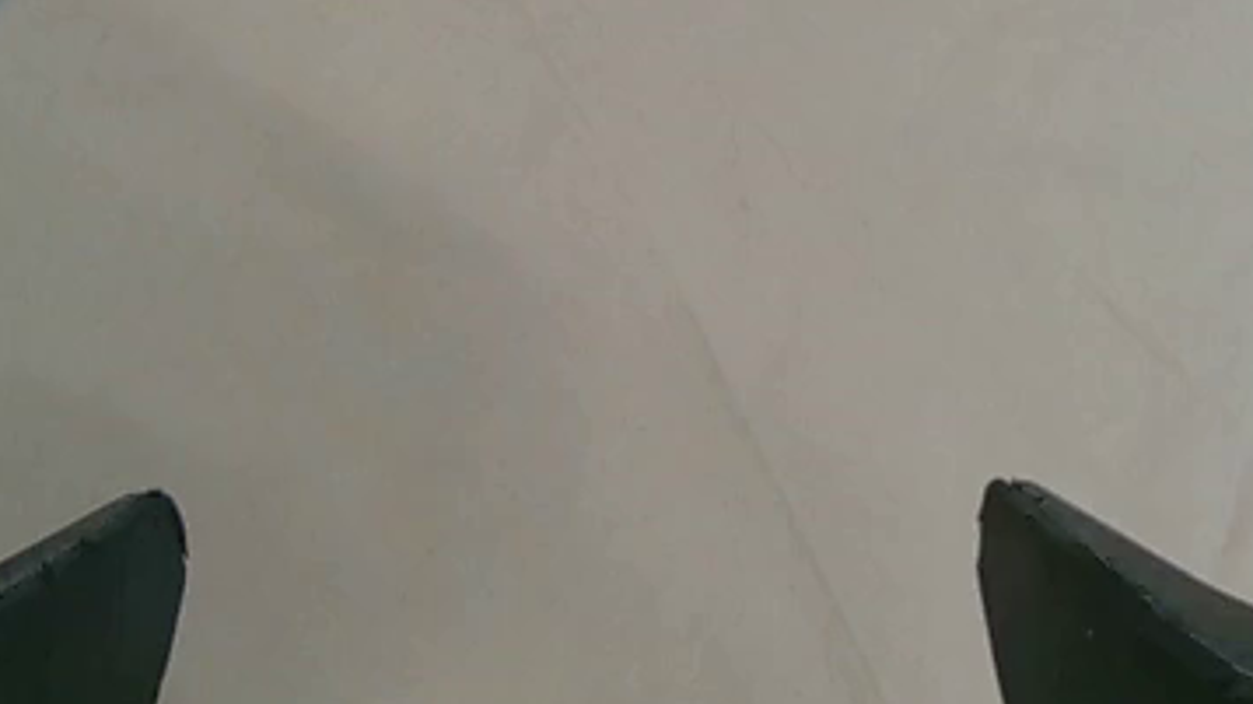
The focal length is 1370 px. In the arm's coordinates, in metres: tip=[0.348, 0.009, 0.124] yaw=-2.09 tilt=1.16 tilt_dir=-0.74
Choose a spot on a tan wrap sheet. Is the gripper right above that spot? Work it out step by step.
Tan wrap sheet: pixel (785, 12)
Where the gripper would land: (331, 569)
Offset right in the picture ≈ 0.098 m
Offset up in the picture ≈ 0.130 m
Picture right, in the arm's axes = (cos(yaw), sin(yaw)) = (cos(-2.09), sin(-2.09)) = (-0.496, -0.868)
Picture up, in the arm's axes = (-sin(yaw), cos(yaw)) = (0.868, -0.496)
Move = offset right × picture right + offset up × picture up = 0.098 × (-0.496, -0.868) + 0.130 × (0.868, -0.496) = (0.064, -0.150) m
New position = tip + move = (0.348, 0.009) + (0.064, -0.150) = (0.412, -0.141) m
Length of the move = √(0.064² + (-0.150)²) = 0.163 m
Lined up (within 0.02 m)? 0.163 ≥ 0.02, so no
